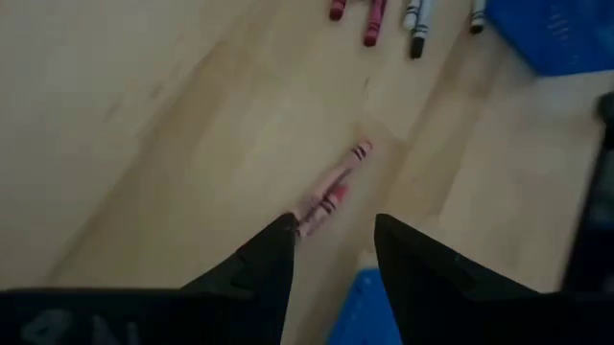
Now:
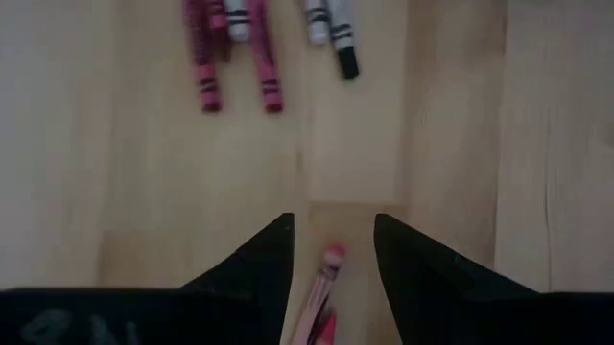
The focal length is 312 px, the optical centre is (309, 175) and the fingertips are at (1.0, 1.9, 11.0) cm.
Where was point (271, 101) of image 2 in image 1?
[371, 34]
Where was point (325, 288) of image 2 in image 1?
[353, 163]
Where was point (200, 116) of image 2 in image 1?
[322, 20]
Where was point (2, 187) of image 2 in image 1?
out of view
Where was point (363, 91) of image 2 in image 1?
[414, 72]
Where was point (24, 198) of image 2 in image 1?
out of view
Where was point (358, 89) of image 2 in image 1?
[412, 69]
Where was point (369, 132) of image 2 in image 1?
[408, 95]
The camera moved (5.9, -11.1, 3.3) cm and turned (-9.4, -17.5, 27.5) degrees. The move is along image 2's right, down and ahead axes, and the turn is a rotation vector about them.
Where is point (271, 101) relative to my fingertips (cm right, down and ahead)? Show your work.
Same point in image 1: (371, 34)
Lens distortion: small
Without the rotation = (371, 34) rotated by (9.4, 17.5, -27.5) degrees = (384, -88)
Disparity in y = -88 - 101 = -189 px
Pixels from centre = -88 - 175 = -263 px
Depth = (focal length × move down - pixels from centre × move ahead) / disparity = (312 × (-11.1) - (-263) × 3.3) / (-189) = (-3463.2 - (-867.9)) / (-189) = -2595.3 / (-189) = 13.7 cm
Right of the camera = (x - centre x) × depth / focal length = (271 - 309) × 13.7 / 312 = -1.7 cm
Down from the camera = (y - centre y) × depth / focal length = (101 - 175) × 13.7 / 312 = -3.2 cm
Offset = (right, down, depth) - fingertips = (-1.7, -3.2, 13.7) - (1.0, 1.9, 11.0) = (-2.7, -5.1, 2.7) cm
If I closed now, would that point be between the fingertips? no
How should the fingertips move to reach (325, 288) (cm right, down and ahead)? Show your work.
Same point in image 1: (353, 163)
Lens distortion: small
Without the rotation = (353, 163) rotated by (9.4, 17.5, -27.5) degrees = (431, 63)
Disparity in y = 63 - 288 = -225 px
Pixels from centre = 63 - 175 = -112 px
Depth = (focal length × move down - pixels from centre × move ahead) / disparity = (312 × (-11.1) - (-112) × 3.3) / (-225) = (-3463.2 - (-369.6)) / (-225) = -3093.6 / (-225) = 13.7 cm
Right of the camera = (x - centre x) × depth / focal length = (325 - 309) × 13.7 / 312 = 0.7 cm
Down from the camera = (y - centre y) × depth / focal length = (288 - 175) × 13.7 / 312 = 5.0 cm
Offset = (right, down, depth) - fingertips = (0.7, 5.0, 13.7) - (1.0, 1.9, 11.0) = (-0.3, 3.1, 2.7) cm
If I closed now, would that point be between the fingertips? no
